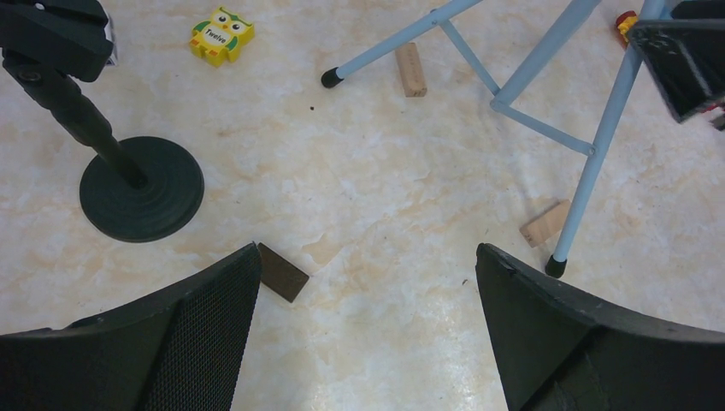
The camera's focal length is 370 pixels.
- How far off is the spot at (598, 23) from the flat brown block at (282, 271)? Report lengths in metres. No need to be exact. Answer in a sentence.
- The segment joining the flat brown block at (282, 271) and the spot at (598, 23) has a length of 0.63 m.
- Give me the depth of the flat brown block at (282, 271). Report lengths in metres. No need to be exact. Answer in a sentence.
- From the look of it, the flat brown block at (282, 271) is 0.36 m from the camera.
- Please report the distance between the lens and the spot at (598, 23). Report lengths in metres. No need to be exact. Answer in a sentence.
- The spot at (598, 23) lies at roughly 0.60 m from the camera.
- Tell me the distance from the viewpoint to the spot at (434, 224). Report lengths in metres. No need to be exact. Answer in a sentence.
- In camera coordinates, the spot at (434, 224) has a depth of 0.42 m.
